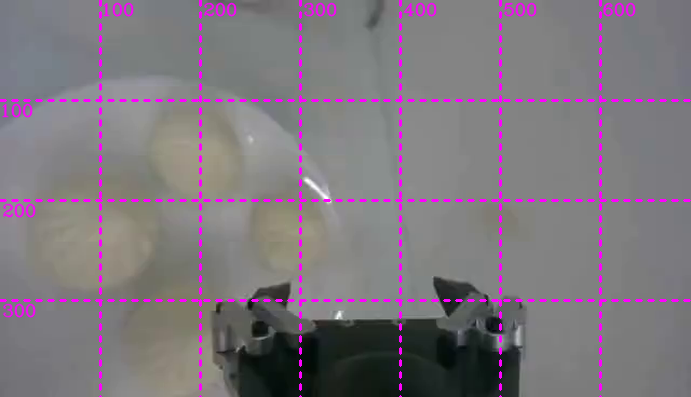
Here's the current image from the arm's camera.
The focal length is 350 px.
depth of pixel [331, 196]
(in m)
Pixel [331, 196] appears at a camera distance of 0.435 m.
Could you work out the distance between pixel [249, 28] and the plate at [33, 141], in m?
The plate at [33, 141] lies at a distance from pixel [249, 28] of about 0.254 m.
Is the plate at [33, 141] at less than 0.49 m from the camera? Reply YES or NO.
YES.
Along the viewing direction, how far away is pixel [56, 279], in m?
The z-distance from the camera to pixel [56, 279] is 0.229 m.
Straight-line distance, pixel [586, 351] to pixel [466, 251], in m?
The direct distance between pixel [586, 351] and pixel [466, 251] works out to 0.165 m.
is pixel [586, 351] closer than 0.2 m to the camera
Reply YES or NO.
NO.
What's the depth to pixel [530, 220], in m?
Pixel [530, 220] lies at roughly 0.409 m from the camera.
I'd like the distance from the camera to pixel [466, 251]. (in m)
The distance from the camera to pixel [466, 251] is 0.465 m.
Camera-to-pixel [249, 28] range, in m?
From the viewpoint of this photo, pixel [249, 28] is 0.402 m away.
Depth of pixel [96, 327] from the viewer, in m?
The distance from the camera to pixel [96, 327] is 0.240 m.
